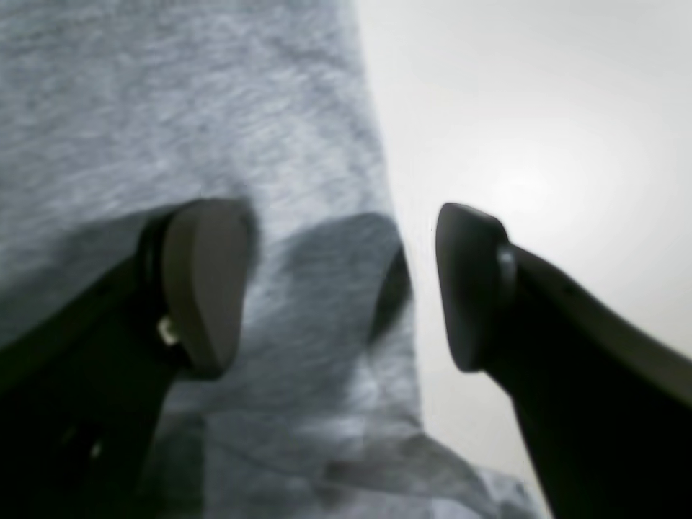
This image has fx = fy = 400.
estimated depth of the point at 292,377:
117 millimetres
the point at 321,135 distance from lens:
119 millimetres
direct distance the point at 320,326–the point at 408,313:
29 millimetres
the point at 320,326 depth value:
123 millimetres
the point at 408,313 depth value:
129 millimetres
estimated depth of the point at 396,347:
129 millimetres
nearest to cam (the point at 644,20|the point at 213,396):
the point at 213,396
